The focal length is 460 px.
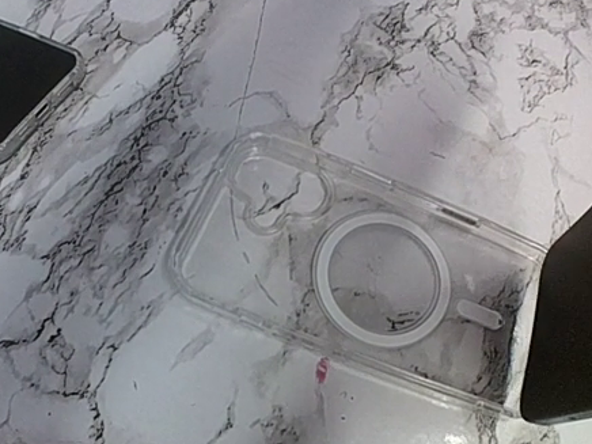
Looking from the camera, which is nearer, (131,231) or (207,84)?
(131,231)

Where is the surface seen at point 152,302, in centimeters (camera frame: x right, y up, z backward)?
(-5.3, -2.9, -16.2)

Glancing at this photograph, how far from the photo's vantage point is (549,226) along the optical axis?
19.7cm

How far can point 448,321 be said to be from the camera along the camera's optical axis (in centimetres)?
17.0

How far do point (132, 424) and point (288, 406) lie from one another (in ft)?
0.181

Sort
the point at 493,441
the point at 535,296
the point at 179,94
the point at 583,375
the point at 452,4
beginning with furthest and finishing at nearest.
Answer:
the point at 452,4 → the point at 179,94 → the point at 535,296 → the point at 493,441 → the point at 583,375

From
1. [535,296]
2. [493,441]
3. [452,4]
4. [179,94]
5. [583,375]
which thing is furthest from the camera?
[452,4]

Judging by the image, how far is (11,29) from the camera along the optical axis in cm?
21.1

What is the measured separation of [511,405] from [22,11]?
0.338 m

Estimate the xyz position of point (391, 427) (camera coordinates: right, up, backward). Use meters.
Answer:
(0.035, -0.072, -0.150)

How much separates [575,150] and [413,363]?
0.158 meters

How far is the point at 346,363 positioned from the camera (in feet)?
0.523

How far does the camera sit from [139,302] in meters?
0.162

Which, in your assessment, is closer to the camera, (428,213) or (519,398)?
(519,398)

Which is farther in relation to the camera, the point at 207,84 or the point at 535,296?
the point at 207,84

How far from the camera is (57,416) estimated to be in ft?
0.454

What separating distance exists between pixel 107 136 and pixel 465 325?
0.174m

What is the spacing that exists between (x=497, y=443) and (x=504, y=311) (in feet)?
0.177

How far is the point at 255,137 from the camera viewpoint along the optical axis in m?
0.201

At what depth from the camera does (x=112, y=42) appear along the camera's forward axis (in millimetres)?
224

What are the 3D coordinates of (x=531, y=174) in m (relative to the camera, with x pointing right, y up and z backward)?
(0.118, 0.025, -0.210)

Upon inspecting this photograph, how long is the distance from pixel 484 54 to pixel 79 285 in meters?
0.248

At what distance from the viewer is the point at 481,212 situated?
19.5 cm
